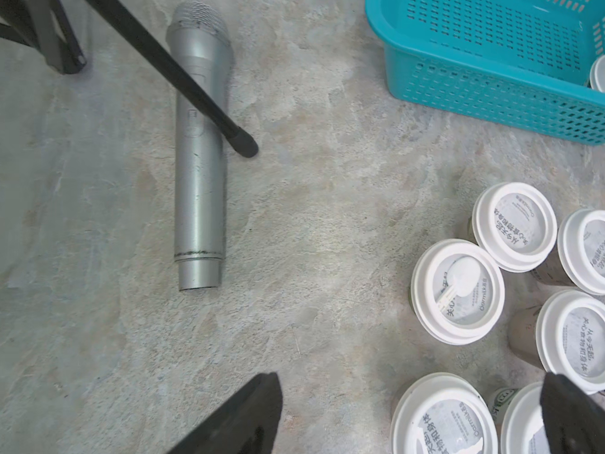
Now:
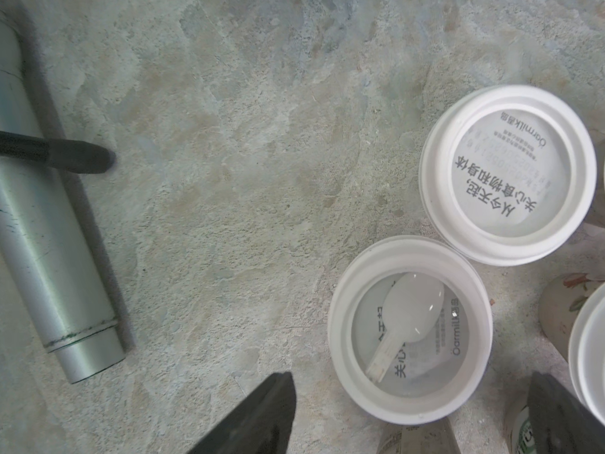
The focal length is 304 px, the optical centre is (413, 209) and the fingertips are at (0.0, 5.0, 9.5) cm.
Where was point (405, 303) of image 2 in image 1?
[461, 272]
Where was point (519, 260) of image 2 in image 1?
[519, 267]
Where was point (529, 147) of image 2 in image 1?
[527, 214]
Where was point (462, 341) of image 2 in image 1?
[487, 302]
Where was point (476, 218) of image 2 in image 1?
[501, 239]
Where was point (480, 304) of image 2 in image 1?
[500, 283]
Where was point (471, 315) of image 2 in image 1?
[495, 287]
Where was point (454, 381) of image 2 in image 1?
[480, 321]
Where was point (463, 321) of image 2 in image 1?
[489, 290]
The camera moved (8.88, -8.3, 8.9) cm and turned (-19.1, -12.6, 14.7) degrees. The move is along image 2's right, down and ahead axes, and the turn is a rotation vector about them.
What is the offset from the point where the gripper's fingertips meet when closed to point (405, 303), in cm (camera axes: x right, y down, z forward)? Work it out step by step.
Match in image 1: (461, 272)
Lens distortion: small
Corrected for the turn = (461, 272) rotated by (19.1, 12.6, -14.7) degrees = (535, 147)
Parallax in y = 147 − 303 = -156 px
Pixels from centre = 147 − 209 = -62 px
Depth = (focal length × move down − pixels from centre × move ahead) ÷ parallax = (304 × (-8.3) − (-62) × 8.9) ÷ (-156) = (-2523.2 − (-551.8)) ÷ (-156) = -1971.4 ÷ (-156) = 12.6 cm
Right of the camera ≈ -0.4 cm
Down from the camera ≈ 3.7 cm
From the fingertips = (right, down, depth) − fingertips = (-0.4, 3.7, 12.6) − (0.0, 5.0, 9.5) = (-0.4, -1.3, 3.1) cm
Between the fingers? no
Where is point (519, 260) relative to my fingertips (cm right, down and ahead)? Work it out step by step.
Match in image 1: (519, 267)
Lens distortion: small
Corrected for the turn = (519, 267) rotated by (19.1, 12.6, -14.7) degrees = (602, 124)
Parallax in y = 124 − 260 = -136 px
Pixels from centre = 124 − 209 = -85 px
Depth = (focal length × move down − pixels from centre × move ahead) ÷ parallax = (304 × (-8.3) − (-85) × 8.9) ÷ (-136) = (-2523.2 − (-756.5)) ÷ (-136) = -1766.7 ÷ (-136) = 13.0 cm
Right of the camera = (x − centre x) × depth ÷ focal length = (519 − 413) × 13.0 ÷ 304 = 4.5 cm
Down from the camera = (y − centre y) × depth ÷ focal length = (260 − 209) × 13.0 ÷ 304 = 2.2 cm
From the fingertips = (right, down, depth) − fingertips = (4.5, 2.2, 13.0) − (0.0, 5.0, 9.5) = (4.5, -2.8, 3.5) cm
Between the fingers? no
